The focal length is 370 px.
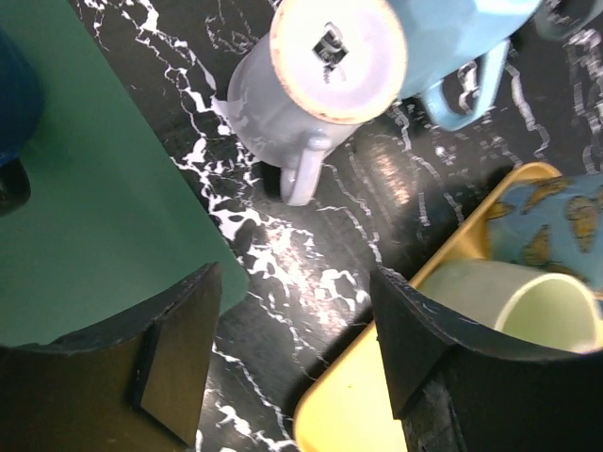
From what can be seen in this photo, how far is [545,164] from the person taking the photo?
30.8 centimetres

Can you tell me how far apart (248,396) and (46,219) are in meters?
0.17

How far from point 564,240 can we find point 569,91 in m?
0.18

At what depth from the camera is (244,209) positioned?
251mm

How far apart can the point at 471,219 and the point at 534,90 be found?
13.5 centimetres

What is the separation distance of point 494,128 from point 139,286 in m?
0.30

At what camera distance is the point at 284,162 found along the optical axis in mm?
230

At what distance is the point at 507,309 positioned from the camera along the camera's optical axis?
20.6 centimetres

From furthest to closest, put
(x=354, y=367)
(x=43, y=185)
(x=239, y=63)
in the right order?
1. (x=354, y=367)
2. (x=239, y=63)
3. (x=43, y=185)

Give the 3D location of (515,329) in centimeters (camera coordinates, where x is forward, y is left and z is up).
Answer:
(27.3, -16.0, -7.5)

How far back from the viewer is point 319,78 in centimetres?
16.8

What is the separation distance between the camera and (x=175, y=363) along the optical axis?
0.09 m

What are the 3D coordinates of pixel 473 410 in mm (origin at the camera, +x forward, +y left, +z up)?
(65, -30, -32)

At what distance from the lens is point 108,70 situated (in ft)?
0.72

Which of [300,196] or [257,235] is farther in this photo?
[257,235]

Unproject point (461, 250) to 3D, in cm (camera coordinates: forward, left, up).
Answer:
(29.8, -12.9, -1.8)

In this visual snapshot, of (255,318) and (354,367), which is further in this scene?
(354,367)

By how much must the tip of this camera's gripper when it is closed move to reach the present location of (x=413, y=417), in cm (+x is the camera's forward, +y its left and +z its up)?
(-5.3, -3.1, -3.1)

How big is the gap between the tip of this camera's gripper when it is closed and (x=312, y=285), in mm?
122

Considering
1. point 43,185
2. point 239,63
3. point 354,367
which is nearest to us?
point 43,185

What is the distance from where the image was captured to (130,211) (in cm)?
22.9

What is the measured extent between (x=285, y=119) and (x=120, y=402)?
153 mm

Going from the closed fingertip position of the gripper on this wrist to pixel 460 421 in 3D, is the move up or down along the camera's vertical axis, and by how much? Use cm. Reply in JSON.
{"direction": "down", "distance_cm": 1.8}

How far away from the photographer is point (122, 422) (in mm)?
67

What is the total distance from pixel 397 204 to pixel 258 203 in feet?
0.35

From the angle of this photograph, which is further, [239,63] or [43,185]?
[239,63]

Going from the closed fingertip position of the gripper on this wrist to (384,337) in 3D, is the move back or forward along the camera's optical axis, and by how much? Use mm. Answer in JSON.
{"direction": "back", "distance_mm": 23}
